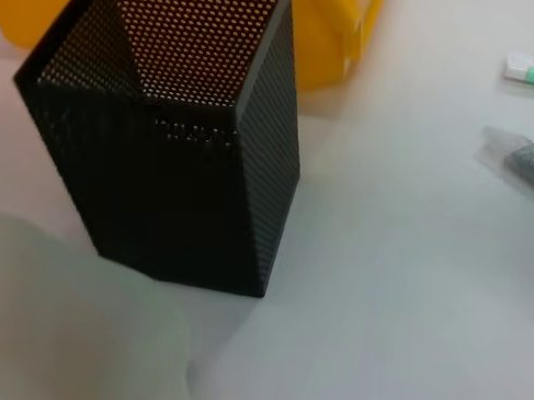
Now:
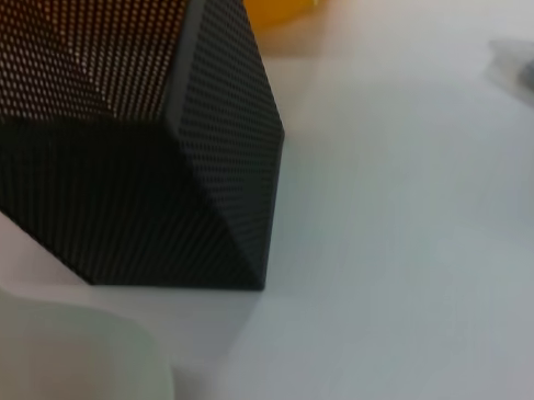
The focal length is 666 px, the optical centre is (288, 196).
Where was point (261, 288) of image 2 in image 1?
[261, 296]
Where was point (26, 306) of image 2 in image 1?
[72, 260]
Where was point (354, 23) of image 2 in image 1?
[372, 99]
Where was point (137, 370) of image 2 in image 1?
[158, 326]
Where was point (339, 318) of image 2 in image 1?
[326, 331]
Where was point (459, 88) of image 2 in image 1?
[454, 163]
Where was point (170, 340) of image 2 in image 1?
[175, 328]
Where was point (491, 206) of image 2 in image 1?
[469, 260]
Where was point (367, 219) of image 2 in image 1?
[362, 255]
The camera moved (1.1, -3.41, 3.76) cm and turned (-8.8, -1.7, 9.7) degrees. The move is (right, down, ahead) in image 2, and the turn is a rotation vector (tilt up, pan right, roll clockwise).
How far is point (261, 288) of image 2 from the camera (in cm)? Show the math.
Same point in image 1: (261, 296)
Lens distortion: small
Without the rotation = (261, 296) rotated by (8.8, 1.7, -9.7) degrees = (289, 195)
Shift in y = 195 − 288 = -93 px
Pixels from centre = 195 − 196 = -1 px
Depth = (focal length × move down − pixels from centre × move ahead) / shift = (666 × (-3.41) − (-1) × 3.76) / (-93) = (-2271.06 − (-3.76)) / (-93) = -2267.3 / (-93) = 24.4 cm
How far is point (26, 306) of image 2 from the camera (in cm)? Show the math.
Same point in image 1: (72, 260)
Lens distortion: small
Without the rotation = (72, 260) rotated by (8.8, 1.7, -9.7) degrees = (100, 191)
Shift in y = 191 − 306 = -115 px
Pixels from centre = 191 − 196 = -5 px
Depth = (focal length × move down − pixels from centre × move ahead) / shift = (666 × (-3.41) − (-5) × 3.76) / (-115) = (-2271.06 − (-18.8)) / (-115) = -2252.26 / (-115) = 19.6 cm
